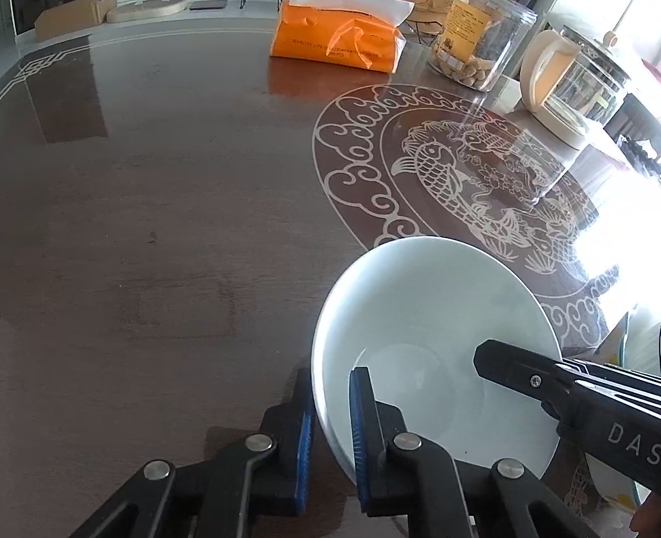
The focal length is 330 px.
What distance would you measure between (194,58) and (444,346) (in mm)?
362

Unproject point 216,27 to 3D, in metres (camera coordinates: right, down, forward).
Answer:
(-0.155, -0.333, 0.351)

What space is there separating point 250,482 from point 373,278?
89 millimetres

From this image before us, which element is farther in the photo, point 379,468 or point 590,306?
point 590,306

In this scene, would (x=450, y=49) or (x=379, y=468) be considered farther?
(x=450, y=49)

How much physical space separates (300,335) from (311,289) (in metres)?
0.027

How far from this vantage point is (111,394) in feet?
0.405

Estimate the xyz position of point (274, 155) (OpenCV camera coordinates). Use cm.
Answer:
(-3.9, -8.1, 22.5)

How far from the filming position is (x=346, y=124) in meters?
0.265

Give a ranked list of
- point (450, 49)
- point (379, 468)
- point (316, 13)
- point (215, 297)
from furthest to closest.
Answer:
point (450, 49) > point (316, 13) > point (215, 297) > point (379, 468)

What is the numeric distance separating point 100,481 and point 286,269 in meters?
0.146

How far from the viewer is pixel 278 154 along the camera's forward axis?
0.226m

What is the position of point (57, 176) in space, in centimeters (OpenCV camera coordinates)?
(-19.9, -7.3, 17.7)

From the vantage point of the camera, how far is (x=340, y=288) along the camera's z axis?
0.112 m

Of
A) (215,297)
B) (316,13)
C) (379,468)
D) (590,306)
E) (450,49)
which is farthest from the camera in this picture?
(450,49)

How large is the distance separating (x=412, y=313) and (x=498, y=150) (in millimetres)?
264

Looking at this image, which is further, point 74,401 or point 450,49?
point 450,49

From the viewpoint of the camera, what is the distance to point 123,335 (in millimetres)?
139

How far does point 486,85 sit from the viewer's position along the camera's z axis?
39.2 centimetres

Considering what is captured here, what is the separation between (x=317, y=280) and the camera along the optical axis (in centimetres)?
18.0

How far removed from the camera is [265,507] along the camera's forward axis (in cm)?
6.2

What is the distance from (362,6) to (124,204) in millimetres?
323

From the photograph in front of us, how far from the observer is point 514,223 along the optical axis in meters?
0.252
